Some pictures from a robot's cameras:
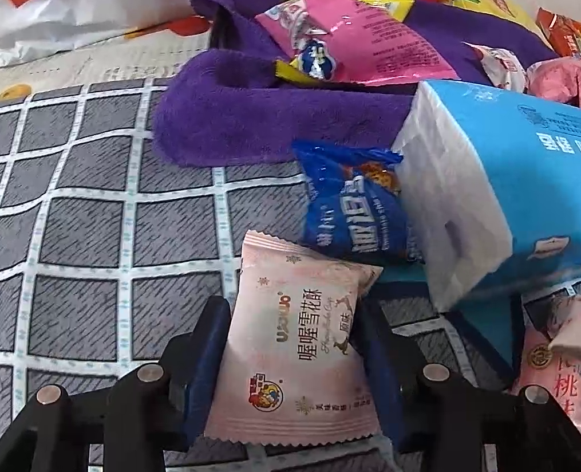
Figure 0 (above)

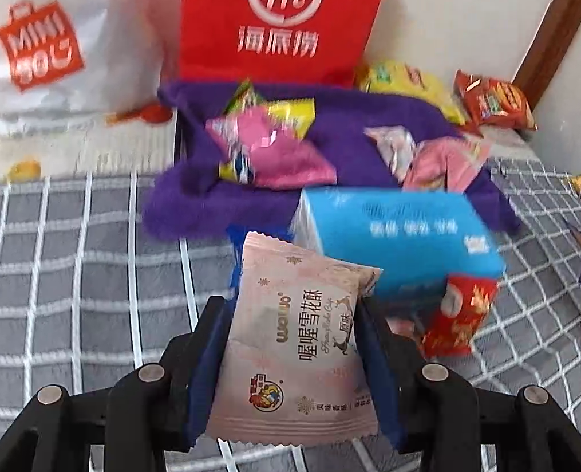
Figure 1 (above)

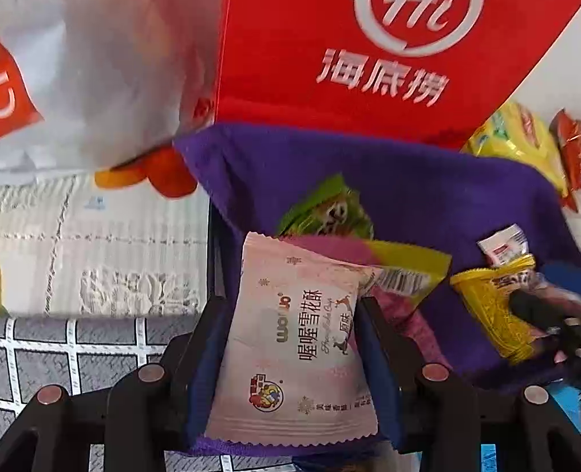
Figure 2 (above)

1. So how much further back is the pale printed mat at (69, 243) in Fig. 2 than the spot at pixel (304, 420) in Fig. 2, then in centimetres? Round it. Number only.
12
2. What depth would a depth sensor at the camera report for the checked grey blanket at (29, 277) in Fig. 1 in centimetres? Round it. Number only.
22
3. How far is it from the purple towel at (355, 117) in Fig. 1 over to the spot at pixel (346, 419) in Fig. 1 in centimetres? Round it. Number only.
41
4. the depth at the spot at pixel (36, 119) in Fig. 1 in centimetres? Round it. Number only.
31
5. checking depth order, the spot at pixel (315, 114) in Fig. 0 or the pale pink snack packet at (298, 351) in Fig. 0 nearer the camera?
pale pink snack packet at (298, 351) in Fig. 0
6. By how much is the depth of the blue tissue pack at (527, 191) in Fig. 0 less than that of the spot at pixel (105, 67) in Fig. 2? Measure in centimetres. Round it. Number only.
6
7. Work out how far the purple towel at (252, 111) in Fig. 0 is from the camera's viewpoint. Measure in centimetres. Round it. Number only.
15
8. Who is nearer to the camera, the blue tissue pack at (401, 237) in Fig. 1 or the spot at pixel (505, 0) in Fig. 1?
blue tissue pack at (401, 237) in Fig. 1
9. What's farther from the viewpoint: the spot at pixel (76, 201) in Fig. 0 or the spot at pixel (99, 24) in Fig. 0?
spot at pixel (99, 24) in Fig. 0
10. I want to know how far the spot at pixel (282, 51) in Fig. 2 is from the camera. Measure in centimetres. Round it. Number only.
20
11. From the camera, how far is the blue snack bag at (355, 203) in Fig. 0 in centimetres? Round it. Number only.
13
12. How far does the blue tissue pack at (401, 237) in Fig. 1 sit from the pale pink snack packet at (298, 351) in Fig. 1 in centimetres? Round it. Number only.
16
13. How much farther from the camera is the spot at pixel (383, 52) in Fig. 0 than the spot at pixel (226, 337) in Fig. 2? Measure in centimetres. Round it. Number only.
6
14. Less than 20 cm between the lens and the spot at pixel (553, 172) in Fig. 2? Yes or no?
no
